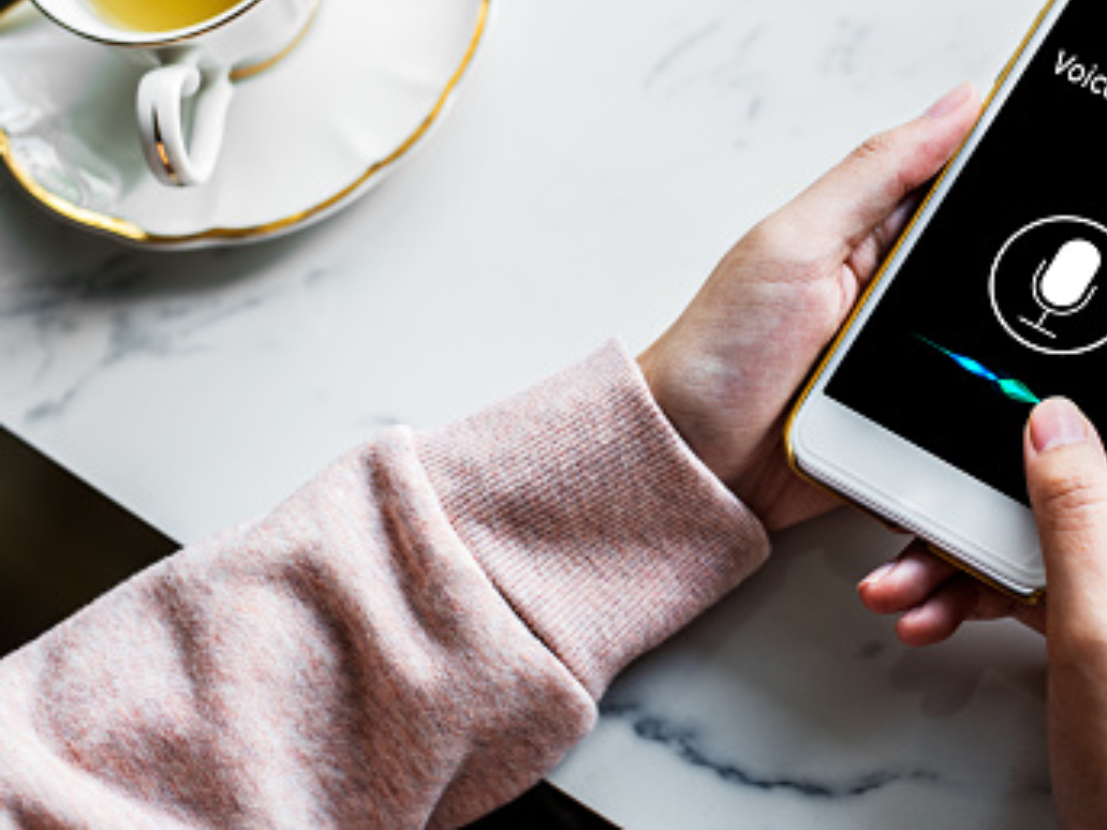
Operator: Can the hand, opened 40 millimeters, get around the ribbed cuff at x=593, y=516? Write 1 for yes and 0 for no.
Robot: 0
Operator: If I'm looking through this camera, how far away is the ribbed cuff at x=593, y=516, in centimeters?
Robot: 51 centimeters.
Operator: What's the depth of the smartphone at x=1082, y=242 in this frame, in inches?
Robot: 20 inches.
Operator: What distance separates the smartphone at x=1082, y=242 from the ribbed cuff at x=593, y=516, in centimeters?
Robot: 13 centimeters.
